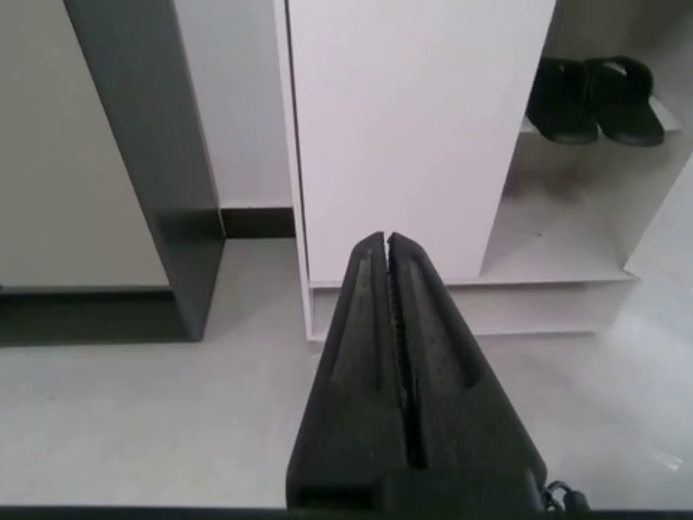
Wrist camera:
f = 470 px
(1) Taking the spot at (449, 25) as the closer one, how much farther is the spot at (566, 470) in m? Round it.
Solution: 0.17 metres
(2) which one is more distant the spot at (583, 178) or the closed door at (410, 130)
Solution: The spot at (583, 178)
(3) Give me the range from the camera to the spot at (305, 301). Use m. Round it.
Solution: 0.61 metres
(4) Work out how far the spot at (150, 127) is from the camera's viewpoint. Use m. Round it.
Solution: 0.52 metres
